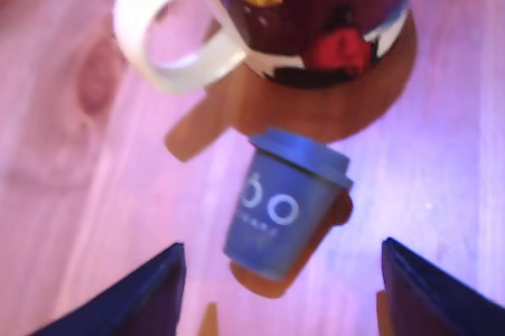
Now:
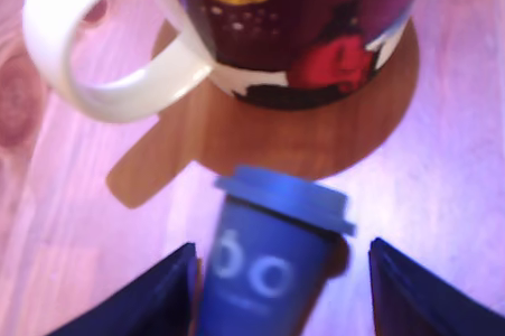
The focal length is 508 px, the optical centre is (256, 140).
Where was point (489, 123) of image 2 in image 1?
[470, 102]
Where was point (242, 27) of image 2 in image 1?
[266, 22]
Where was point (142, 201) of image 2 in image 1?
[191, 156]
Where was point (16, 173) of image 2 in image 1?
[97, 133]
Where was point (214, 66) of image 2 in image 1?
[248, 52]
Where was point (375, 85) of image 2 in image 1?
[378, 70]
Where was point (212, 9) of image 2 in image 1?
[244, 9]
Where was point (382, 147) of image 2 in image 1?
[380, 119]
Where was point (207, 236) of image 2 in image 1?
[240, 185]
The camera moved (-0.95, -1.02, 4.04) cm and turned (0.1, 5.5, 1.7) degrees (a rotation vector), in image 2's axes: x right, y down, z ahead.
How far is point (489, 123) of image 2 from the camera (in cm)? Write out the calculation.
Same point in image 1: (470, 102)
Lens distortion: small
With the camera's turn undone = (470, 102) rotated by (-0.1, -5.5, -1.7) degrees = (413, 99)
Disparity in x = 413 − 489 = -76 px
Pixels from centre = 413 − 256 = 157 px
Depth = (focal length × move right − pixels from centre × move ahead) ÷ disparity = (508 × (-0.95) − 157 × 4.04) ÷ (-76) = (-482.6 − 634.28) ÷ (-76) = -1116.88 ÷ (-76) = 14.7 cm
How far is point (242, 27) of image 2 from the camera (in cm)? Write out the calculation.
Same point in image 1: (266, 22)
Lens distortion: small
With the camera's turn undone = (266, 22) rotated by (-0.1, -5.5, -1.7) degrees = (214, 23)
Disparity in x = 214 − 242 = -28 px
Pixels from centre = 214 − 256 = -42 px
Depth = (focal length × move right − pixels from centre × move ahead) ÷ disparity = (508 × (-0.95) − (-42) × 4.04) ÷ (-28) = (-482.6 − (-169.68)) ÷ (-28) = -312.92 ÷ (-28) = 11.2 cm
